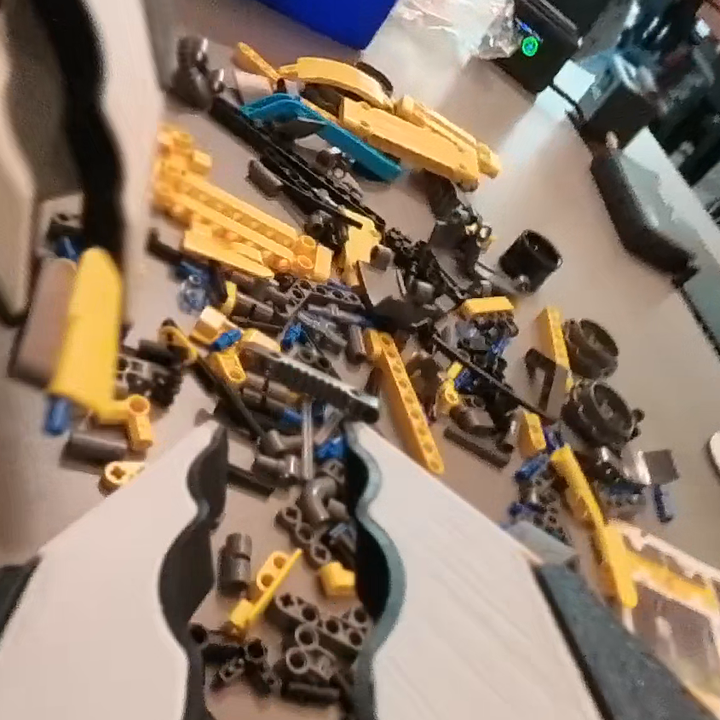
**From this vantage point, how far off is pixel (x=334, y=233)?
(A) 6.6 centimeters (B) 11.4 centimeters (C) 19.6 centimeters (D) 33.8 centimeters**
(D)

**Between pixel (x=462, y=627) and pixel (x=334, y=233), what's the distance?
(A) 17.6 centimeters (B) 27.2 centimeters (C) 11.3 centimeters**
(B)

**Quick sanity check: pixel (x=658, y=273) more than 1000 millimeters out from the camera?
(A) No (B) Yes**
(A)

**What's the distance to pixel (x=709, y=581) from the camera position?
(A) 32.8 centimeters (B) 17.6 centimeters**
(A)

